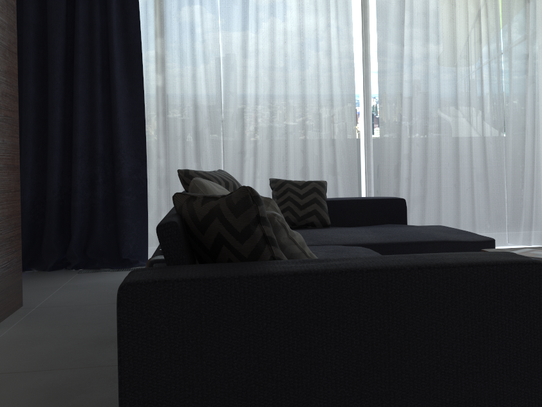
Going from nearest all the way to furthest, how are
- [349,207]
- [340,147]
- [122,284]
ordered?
[122,284] → [349,207] → [340,147]

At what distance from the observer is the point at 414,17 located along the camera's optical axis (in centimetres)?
468

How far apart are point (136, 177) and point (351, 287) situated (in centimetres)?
341

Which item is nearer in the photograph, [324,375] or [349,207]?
[324,375]

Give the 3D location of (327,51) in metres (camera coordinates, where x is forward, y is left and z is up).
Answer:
(4.59, -0.47, 1.24)

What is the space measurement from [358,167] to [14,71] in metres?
2.77

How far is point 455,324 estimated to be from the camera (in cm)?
133

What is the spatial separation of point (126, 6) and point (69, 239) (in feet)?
6.06

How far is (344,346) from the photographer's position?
4.28ft

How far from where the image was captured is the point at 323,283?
1291 millimetres

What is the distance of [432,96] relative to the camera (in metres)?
4.72

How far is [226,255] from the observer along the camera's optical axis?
5.00 ft

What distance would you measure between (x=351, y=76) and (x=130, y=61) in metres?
1.78

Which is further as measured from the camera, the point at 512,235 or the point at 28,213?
the point at 512,235

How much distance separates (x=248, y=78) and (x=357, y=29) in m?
1.05

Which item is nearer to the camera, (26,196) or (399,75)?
(26,196)

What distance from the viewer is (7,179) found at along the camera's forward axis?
301cm

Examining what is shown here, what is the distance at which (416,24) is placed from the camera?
469cm

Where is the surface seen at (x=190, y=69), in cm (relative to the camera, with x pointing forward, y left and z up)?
(451, 65, 107)

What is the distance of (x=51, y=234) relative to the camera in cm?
435

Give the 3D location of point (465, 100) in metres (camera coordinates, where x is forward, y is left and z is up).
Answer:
(4.74, -1.65, 0.88)

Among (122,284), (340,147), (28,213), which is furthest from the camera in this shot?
(340,147)

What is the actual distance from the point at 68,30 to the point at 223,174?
1.79 m
